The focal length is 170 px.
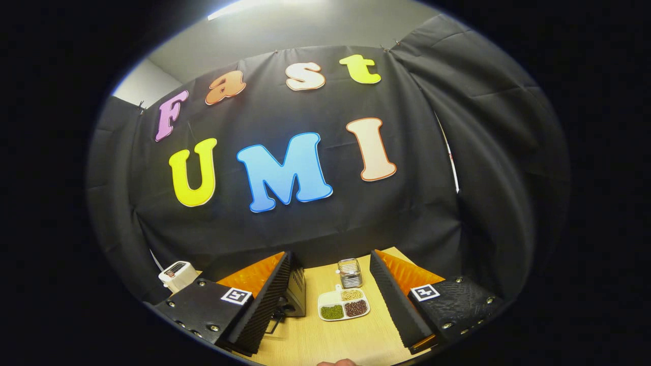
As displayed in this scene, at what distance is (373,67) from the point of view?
67.6 centimetres

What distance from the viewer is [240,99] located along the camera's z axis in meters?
0.578

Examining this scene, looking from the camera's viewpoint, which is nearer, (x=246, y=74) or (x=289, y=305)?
(x=289, y=305)

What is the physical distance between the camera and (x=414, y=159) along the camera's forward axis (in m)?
0.677

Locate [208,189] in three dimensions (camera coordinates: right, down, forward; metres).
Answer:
(-0.502, 0.015, 0.560)

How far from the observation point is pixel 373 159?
65.9cm

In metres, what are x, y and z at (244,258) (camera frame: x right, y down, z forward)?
(-0.377, 0.373, 0.606)

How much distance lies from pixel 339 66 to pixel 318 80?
18.0 centimetres

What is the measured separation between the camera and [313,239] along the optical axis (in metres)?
0.643

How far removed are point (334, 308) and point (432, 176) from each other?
2.459 ft

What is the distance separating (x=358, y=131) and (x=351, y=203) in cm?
34.1

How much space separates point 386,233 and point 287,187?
49.0 cm

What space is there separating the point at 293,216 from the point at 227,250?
0.381 metres

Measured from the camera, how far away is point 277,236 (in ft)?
2.048

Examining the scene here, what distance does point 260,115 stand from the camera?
1.953 ft

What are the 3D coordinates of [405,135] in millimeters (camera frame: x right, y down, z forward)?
(370, -274, 673)

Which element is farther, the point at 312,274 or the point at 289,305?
the point at 312,274

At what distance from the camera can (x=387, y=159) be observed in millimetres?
666

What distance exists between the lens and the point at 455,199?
67.4 centimetres

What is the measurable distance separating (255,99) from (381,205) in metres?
0.780
